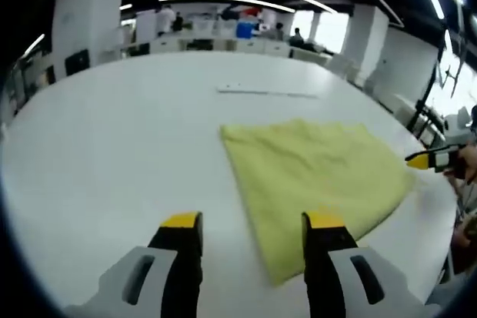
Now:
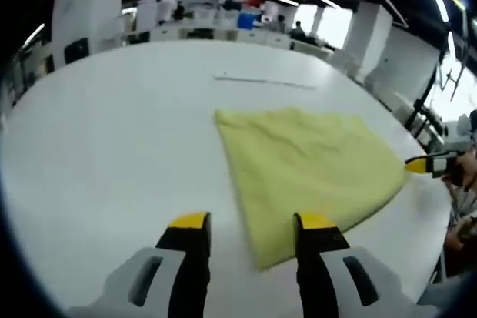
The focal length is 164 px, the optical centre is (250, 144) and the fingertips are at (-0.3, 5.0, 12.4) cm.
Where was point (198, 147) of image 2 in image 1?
[204, 164]
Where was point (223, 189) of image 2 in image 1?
[231, 203]
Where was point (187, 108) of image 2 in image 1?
[191, 123]
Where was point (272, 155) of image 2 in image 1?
[279, 170]
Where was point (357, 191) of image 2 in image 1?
[363, 201]
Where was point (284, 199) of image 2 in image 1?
[292, 214]
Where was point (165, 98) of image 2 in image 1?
[168, 114]
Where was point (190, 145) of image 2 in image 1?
[196, 162]
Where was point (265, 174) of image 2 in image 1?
[272, 188]
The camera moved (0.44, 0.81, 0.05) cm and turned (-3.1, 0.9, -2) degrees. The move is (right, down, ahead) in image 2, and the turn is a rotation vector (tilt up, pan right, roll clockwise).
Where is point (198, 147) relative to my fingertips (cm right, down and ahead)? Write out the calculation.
Same point in image 1: (204, 164)
Lens distortion: small
Corrected for the turn = (204, 164) rotated by (3.1, -0.9, 2) degrees = (201, 153)
Disparity in y = 153 - 147 = 6 px, too small to triangulate
Depth ≈ 19.1 cm
Right of the camera ≈ -6.4 cm
Down from the camera ≈ 0.3 cm
Offset = (right, down, depth) - fingertips = (-6.4, 0.3, 19.1) - (-0.3, 5.0, 12.4) = (-6.1, -4.7, 6.7) cm
Is that point where the fingertips would close? no
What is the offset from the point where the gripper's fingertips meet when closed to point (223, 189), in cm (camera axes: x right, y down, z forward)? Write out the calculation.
Same point in image 1: (231, 203)
Lens distortion: small
Corrected for the turn = (231, 203) rotated by (3.1, -0.9, 2) degrees = (227, 193)
Disparity in x = 227 - 223 = 4 px, too small to triangulate
Depth ≈ 15.7 cm
Right of the camera ≈ -2.7 cm
Down from the camera ≈ 4.5 cm
Offset = (right, down, depth) - fingertips = (-2.7, 4.5, 15.7) - (-0.3, 5.0, 12.4) = (-2.4, -0.5, 3.3) cm
Is that point where the fingertips would close? no
